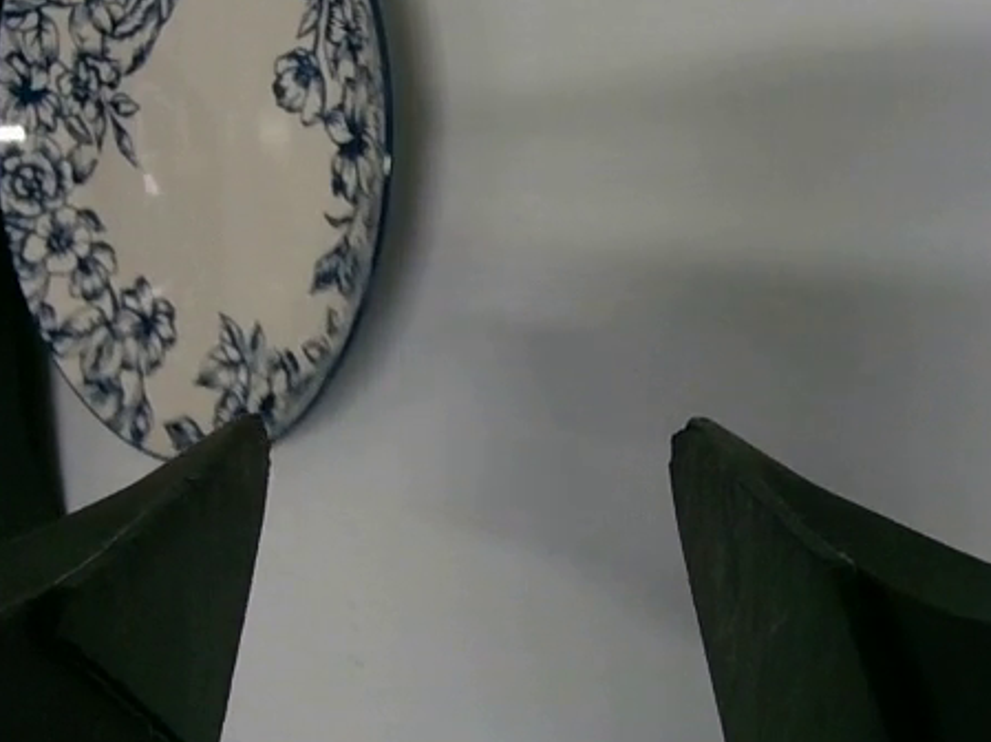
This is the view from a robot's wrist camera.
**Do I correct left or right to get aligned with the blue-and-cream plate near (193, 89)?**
Left

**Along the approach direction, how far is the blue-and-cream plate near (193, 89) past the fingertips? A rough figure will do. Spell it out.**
Seventeen centimetres

